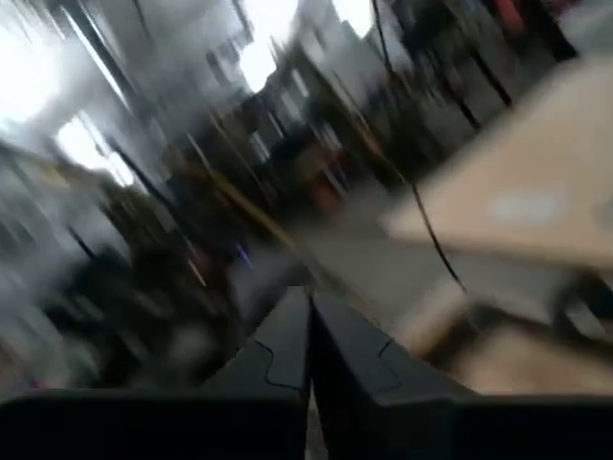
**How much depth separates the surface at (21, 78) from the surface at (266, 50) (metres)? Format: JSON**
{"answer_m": 0.79}

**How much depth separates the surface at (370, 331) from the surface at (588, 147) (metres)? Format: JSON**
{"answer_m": 0.63}

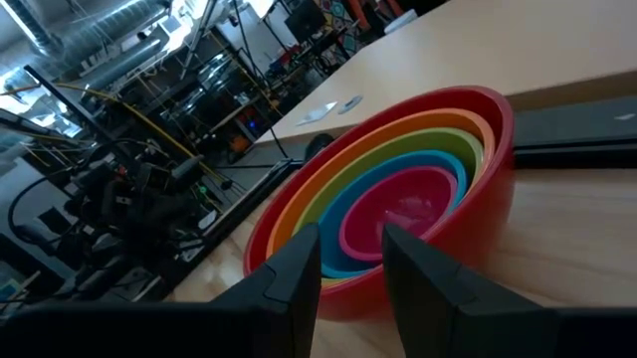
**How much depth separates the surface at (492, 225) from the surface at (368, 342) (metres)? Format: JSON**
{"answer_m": 0.09}

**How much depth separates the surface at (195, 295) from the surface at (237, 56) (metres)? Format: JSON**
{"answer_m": 4.27}

